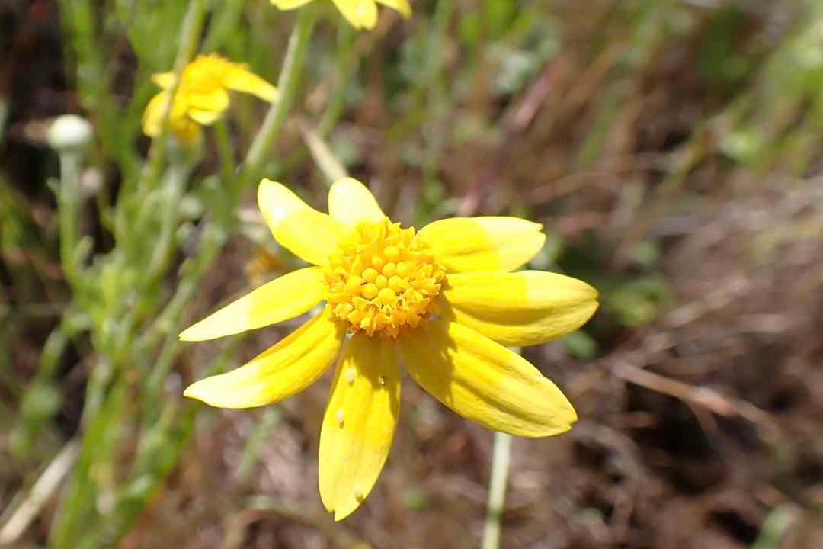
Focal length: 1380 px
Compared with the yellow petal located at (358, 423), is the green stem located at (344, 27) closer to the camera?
Nope.
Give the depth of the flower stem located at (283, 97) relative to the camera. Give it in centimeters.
Approx. 15.1 centimeters.
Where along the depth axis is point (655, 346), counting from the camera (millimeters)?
Approx. 232 millimeters.
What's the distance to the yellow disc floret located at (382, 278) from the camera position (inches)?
Approx. 5.6 inches.
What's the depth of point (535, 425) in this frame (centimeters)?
Approx. 13.9 centimeters.
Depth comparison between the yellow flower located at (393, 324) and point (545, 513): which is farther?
Point (545, 513).
